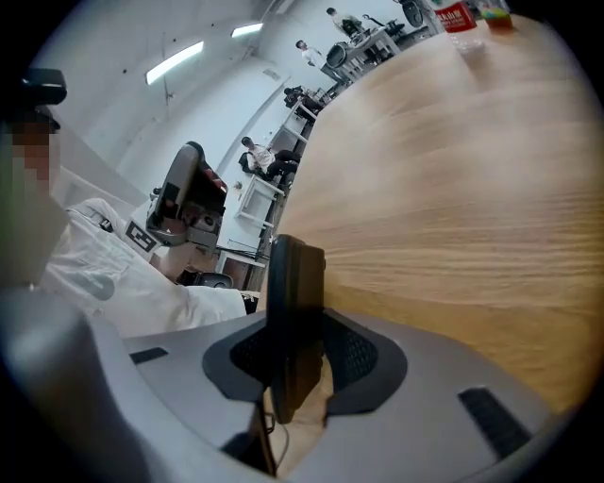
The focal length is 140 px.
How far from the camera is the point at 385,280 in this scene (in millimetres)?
123

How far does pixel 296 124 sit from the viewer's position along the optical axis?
368.7cm

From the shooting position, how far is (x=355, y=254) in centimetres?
16.2

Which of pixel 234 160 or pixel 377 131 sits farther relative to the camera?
pixel 234 160

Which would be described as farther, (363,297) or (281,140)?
(281,140)

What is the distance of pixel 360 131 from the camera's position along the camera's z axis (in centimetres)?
22.4

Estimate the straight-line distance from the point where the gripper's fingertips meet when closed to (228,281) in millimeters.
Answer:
1941

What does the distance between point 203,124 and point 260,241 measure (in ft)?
10.429

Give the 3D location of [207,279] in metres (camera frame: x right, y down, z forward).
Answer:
(-1.226, 0.506, 1.540)

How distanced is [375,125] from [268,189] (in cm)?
342.1

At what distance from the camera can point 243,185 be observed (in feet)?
9.591

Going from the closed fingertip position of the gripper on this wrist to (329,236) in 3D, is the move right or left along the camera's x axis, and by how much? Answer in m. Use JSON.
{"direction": "right", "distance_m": 0.043}

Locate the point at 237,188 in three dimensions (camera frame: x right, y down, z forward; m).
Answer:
(-1.479, -1.113, 2.831)

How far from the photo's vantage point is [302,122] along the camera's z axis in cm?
380.8

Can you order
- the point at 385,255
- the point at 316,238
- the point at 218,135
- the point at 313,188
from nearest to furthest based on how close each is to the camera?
1. the point at 385,255
2. the point at 316,238
3. the point at 313,188
4. the point at 218,135

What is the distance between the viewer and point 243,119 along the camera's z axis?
2845 millimetres

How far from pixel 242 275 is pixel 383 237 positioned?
126.36 inches

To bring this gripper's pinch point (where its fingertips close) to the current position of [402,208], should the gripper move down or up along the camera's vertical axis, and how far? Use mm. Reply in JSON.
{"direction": "up", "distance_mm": 84}

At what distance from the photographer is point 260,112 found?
10.212 feet

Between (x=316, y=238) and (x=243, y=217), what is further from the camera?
(x=243, y=217)

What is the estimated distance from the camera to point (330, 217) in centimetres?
21.8

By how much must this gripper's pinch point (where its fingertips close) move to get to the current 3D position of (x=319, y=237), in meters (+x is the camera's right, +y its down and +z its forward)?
(0.029, -0.056, 0.119)

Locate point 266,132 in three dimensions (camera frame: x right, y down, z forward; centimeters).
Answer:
(-103.6, -285.9, 322.1)

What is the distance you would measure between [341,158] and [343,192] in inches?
3.55

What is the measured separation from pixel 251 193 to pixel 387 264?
2.966m

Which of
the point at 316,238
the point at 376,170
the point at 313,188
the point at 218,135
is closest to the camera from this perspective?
the point at 376,170

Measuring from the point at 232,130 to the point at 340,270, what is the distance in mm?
4122
